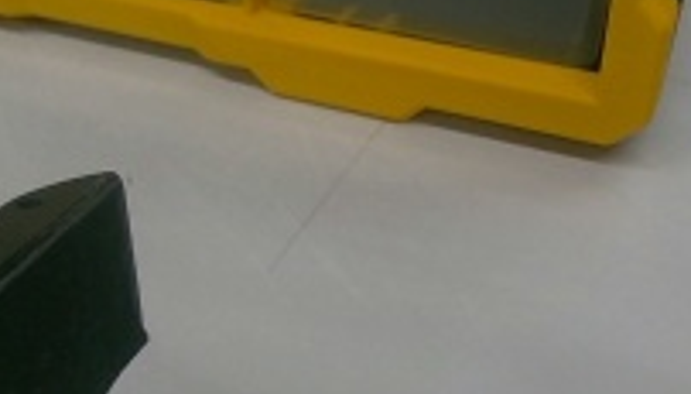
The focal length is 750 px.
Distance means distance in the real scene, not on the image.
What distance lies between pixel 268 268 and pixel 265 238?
0.012m

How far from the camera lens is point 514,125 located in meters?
0.223

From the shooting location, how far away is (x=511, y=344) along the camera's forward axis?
176 mm

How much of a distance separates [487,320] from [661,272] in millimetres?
49

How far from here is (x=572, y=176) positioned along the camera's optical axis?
219 mm

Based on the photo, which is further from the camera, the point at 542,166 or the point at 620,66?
the point at 542,166

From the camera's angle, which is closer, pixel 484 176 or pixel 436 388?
pixel 436 388

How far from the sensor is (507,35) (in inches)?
8.74

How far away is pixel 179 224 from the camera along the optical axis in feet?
0.716

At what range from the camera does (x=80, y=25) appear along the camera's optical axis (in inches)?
12.27

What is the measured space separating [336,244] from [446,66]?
6.5 cm

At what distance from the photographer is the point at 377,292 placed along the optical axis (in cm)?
19.2

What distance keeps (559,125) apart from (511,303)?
61 millimetres

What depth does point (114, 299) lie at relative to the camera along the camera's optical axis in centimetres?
8.7

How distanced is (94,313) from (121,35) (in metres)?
0.240

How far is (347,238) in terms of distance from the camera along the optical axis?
0.208 m

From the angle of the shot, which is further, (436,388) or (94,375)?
(436,388)

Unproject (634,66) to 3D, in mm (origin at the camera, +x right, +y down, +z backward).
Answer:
(79, -35, -193)

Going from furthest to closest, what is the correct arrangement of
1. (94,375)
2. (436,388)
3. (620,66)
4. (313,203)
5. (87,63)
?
(87,63), (313,203), (620,66), (436,388), (94,375)

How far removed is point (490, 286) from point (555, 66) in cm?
7.4

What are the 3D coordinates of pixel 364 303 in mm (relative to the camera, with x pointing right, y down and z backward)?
(5, 27, -190)

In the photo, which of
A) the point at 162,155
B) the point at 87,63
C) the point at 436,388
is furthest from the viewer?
the point at 87,63

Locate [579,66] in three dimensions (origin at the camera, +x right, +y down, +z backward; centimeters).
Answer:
(7.1, -3.9, -21.6)
